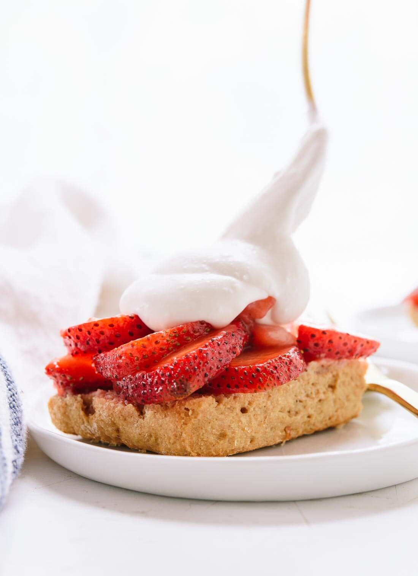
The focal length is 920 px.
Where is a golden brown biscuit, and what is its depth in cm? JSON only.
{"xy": [220, 415], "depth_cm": 25.8}
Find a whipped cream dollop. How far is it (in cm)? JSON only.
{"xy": [241, 257], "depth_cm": 28.2}
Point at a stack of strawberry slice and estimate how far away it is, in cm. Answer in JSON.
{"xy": [192, 355], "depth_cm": 24.8}
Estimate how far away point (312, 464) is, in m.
0.231
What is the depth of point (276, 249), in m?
0.293
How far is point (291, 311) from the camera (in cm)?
28.7
